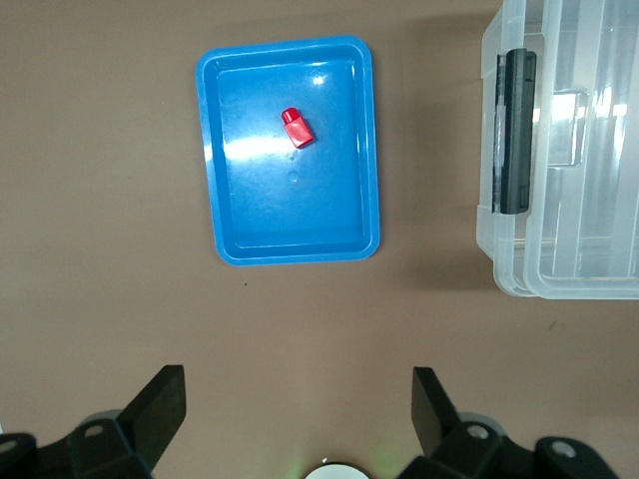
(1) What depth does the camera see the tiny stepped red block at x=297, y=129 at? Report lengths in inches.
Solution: 23.0 inches.
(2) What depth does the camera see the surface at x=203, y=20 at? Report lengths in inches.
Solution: 23.2 inches.
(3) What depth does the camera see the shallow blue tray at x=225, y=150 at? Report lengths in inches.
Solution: 24.6 inches.
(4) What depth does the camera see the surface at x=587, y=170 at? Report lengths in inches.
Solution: 23.4 inches.
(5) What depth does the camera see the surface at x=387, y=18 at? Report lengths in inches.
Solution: 22.5 inches.
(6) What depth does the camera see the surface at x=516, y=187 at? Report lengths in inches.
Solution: 17.4 inches.
